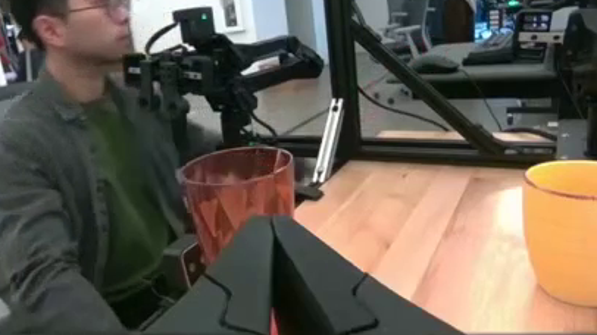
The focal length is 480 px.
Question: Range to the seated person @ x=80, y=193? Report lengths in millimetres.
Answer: approx. 665 mm

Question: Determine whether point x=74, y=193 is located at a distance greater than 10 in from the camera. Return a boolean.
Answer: true

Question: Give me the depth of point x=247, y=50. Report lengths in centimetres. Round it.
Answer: approx. 93 cm

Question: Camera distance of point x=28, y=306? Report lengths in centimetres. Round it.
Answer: approx. 52 cm

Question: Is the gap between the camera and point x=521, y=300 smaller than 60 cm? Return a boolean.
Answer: true

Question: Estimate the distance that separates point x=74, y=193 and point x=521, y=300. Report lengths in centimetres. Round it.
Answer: approx. 56 cm

